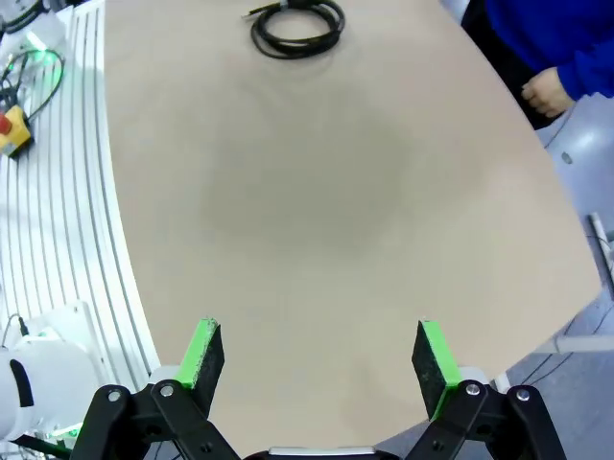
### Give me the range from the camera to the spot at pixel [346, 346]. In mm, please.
around 352 millimetres

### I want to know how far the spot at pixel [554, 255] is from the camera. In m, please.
around 0.398 metres

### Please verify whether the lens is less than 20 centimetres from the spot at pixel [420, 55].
no

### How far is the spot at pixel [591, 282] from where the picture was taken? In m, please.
around 0.393 metres

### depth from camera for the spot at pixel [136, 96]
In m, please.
around 0.415 metres

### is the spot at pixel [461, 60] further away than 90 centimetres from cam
no

